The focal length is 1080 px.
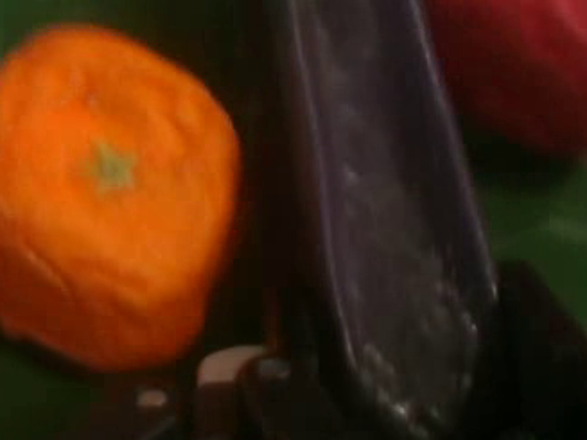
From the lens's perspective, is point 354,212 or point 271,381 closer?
point 271,381

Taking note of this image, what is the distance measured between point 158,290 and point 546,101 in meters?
0.093

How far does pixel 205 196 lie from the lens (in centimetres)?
20.3

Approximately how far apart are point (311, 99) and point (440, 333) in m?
0.043

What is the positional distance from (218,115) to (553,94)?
0.234ft

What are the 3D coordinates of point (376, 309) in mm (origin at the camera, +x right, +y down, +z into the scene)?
(13, 14, 174)

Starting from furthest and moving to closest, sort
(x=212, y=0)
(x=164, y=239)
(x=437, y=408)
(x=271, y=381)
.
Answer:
(x=212, y=0) → (x=164, y=239) → (x=437, y=408) → (x=271, y=381)

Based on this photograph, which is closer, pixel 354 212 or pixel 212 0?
pixel 354 212

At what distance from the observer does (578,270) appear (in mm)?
263

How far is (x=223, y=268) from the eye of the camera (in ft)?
0.697

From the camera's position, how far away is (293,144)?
18.1 centimetres

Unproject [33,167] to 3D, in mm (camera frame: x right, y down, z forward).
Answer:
(-47, -9, 193)

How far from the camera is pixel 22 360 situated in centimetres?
22.9

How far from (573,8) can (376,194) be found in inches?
2.65

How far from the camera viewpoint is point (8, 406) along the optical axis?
225 millimetres

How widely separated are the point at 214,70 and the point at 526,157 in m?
0.079

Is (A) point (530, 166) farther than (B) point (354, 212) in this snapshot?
Yes

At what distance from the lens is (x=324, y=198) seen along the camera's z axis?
178 millimetres

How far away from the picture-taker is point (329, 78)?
182mm

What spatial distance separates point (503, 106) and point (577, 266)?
0.154 feet

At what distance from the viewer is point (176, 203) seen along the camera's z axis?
20.1 cm

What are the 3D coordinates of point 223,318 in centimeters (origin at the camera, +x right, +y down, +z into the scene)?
(-1.5, 2.1, 23.7)

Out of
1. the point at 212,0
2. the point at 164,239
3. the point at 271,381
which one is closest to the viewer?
the point at 271,381
